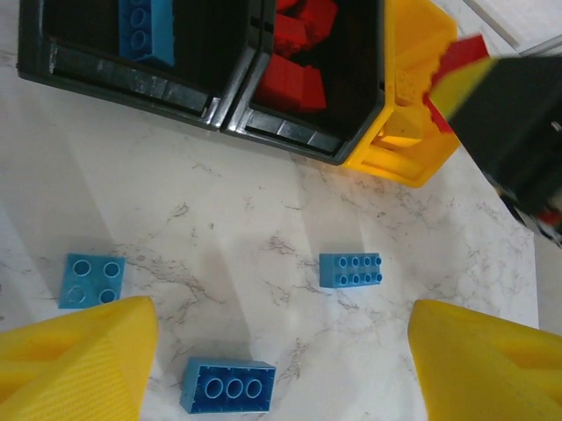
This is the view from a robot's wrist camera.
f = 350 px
If I want the fingers aimed exactly at the blue brick seen at (x=217, y=385), how do I shift them without going forward? Use inches.
1.8 inches to the left and 6.0 inches down, then it's aligned.
What distance is the long blue lego seen at (x=342, y=271) from the camera at? Use inches.
12.4 inches or so.
Would the blue brick seen at (x=217, y=385) remain out ahead of the end effector after it moves 7.1 inches forward?
nope
What's the sideways correction so the jaws line up with the long blue lego seen at (x=342, y=271)? Use inches.
2.1 inches to the right, approximately.
